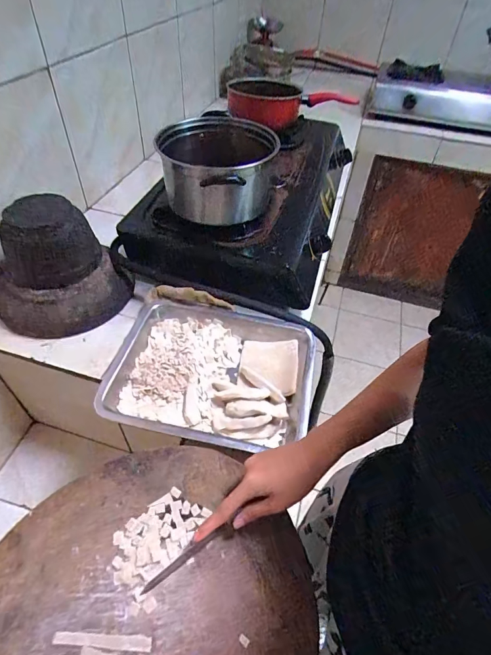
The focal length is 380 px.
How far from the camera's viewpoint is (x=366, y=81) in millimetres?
1796

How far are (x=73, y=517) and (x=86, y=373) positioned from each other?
254mm

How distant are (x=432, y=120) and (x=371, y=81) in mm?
459

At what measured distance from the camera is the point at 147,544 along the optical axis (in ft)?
1.335

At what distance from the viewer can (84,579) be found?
38.6 centimetres

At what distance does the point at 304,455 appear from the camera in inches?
15.69

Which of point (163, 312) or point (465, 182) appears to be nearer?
point (163, 312)

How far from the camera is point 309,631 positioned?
0.365m

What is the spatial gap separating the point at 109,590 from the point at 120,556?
1.16 inches

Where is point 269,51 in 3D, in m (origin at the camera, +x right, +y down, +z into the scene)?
(0.109, -1.255, 1.714)

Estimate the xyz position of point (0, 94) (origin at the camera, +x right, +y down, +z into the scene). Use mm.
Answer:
(-420, -401, 648)

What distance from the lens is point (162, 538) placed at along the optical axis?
41.2 cm

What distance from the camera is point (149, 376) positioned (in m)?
0.593

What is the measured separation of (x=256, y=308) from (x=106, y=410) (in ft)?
1.015

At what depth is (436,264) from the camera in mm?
1921

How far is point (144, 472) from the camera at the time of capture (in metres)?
0.458

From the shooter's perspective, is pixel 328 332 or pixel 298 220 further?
pixel 328 332

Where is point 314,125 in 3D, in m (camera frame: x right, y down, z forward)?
(0.198, -0.583, 1.089)

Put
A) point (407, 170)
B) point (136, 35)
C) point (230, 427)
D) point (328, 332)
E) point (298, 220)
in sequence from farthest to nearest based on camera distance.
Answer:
point (328, 332), point (407, 170), point (136, 35), point (298, 220), point (230, 427)

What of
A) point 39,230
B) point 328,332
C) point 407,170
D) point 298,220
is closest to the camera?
point 39,230

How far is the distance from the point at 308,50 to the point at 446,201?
1.194 m

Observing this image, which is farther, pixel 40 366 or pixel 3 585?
pixel 40 366

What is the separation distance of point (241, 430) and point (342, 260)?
1502 mm
